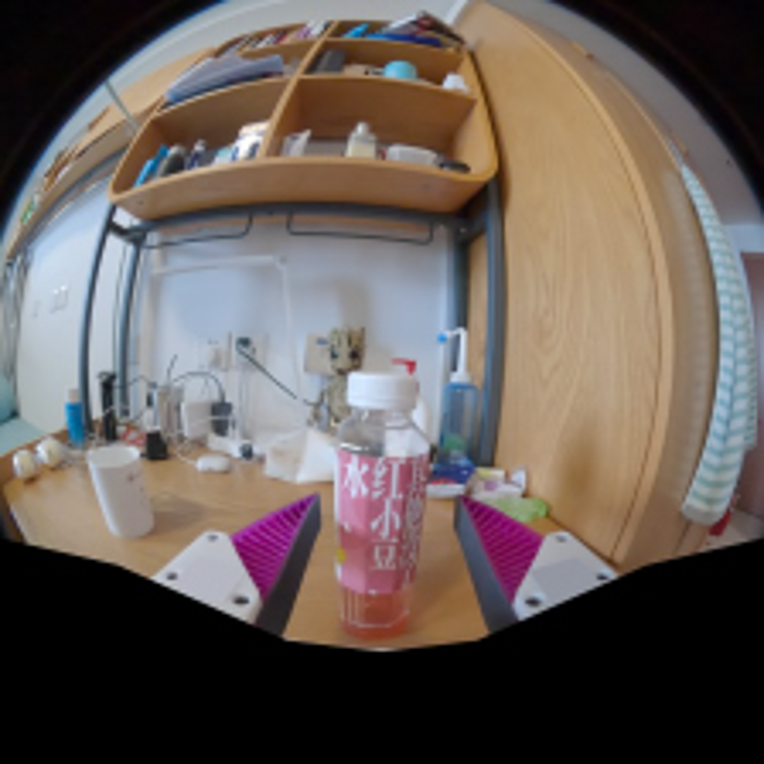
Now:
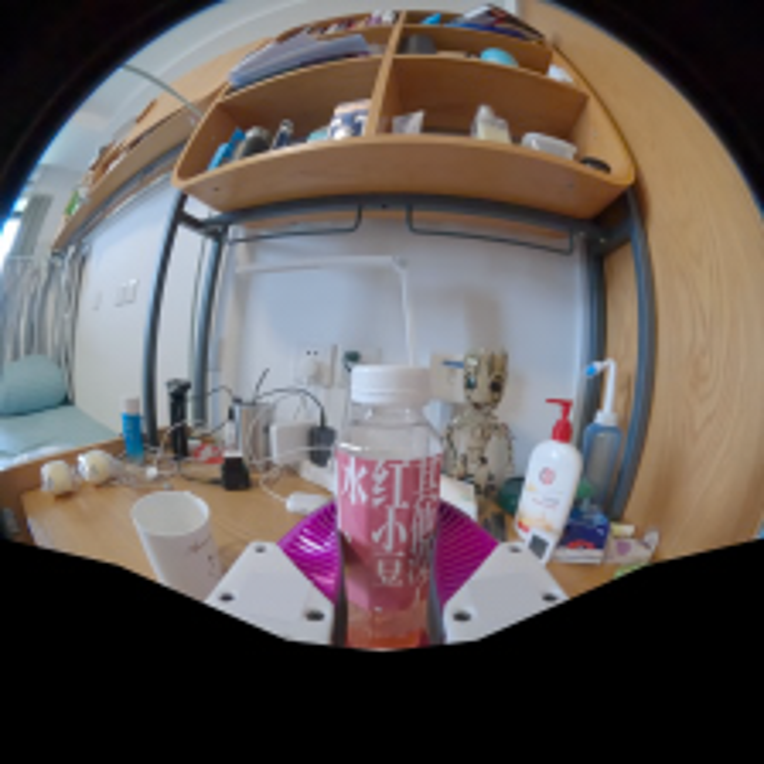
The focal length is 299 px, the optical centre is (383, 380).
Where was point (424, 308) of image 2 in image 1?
[303, 297]
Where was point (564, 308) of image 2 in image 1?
[428, 290]
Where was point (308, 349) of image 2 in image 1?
[209, 339]
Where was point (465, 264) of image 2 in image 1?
[339, 258]
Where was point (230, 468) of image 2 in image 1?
[151, 442]
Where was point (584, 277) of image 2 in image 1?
[449, 263]
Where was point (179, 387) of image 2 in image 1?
[107, 377]
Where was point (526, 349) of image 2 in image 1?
[393, 327]
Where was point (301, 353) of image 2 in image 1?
[203, 342]
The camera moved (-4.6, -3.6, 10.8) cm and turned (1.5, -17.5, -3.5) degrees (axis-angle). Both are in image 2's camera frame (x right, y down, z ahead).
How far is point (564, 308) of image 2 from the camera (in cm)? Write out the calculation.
Same point in image 1: (428, 290)
Lens distortion: too large to triangulate
Estimated depth ~ 50.7 cm
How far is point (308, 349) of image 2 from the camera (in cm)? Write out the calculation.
Same point in image 1: (209, 339)
Lens distortion: too large to triangulate
Estimated depth ~ 59.1 cm
